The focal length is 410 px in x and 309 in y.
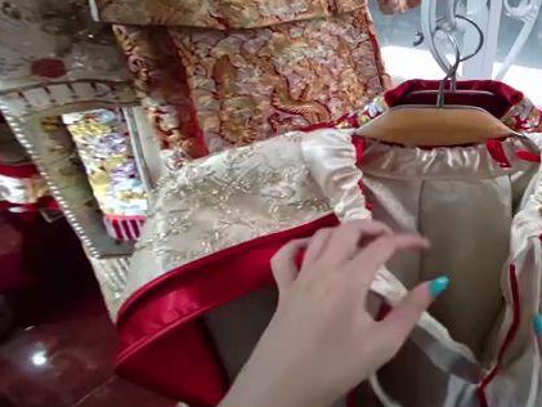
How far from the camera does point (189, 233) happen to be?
36.4 centimetres

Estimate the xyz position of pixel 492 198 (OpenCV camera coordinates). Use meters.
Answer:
(0.185, 0.006, 0.348)

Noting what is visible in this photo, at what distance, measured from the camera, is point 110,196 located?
776mm

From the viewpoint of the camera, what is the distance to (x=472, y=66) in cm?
34.7

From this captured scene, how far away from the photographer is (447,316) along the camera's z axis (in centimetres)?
46.7

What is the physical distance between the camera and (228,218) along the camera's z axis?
1.211 feet

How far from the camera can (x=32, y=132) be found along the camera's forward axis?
0.728 meters

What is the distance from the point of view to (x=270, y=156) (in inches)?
13.76

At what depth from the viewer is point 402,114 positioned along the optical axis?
1.017 ft

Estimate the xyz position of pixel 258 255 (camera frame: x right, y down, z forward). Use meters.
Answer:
(-0.004, 0.047, 0.364)

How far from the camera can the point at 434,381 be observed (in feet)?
1.741

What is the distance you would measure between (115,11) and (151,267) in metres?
0.322

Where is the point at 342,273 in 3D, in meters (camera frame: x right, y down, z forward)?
(0.042, 0.054, 0.273)
